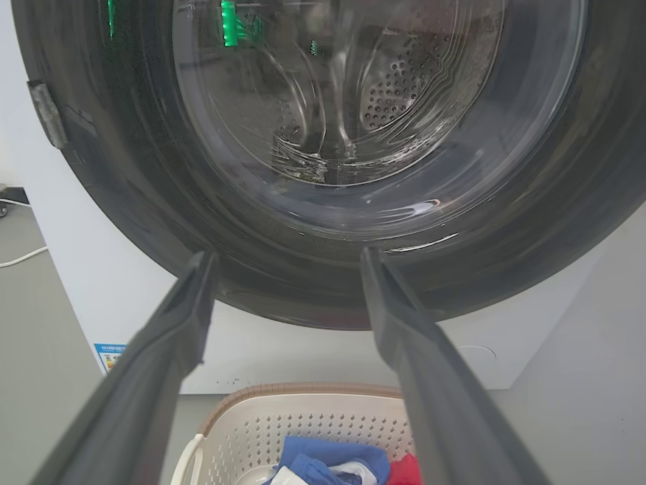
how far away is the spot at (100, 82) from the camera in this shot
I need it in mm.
About 245 millimetres from the camera.
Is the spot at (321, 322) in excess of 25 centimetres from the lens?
yes
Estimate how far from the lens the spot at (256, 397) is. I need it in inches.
Maybe 16.0 inches.
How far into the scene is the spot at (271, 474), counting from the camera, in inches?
Close to 17.1 inches.
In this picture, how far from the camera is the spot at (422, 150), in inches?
I'd say 14.6 inches.
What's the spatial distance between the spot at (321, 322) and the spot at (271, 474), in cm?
Approximately 21.1 centimetres.
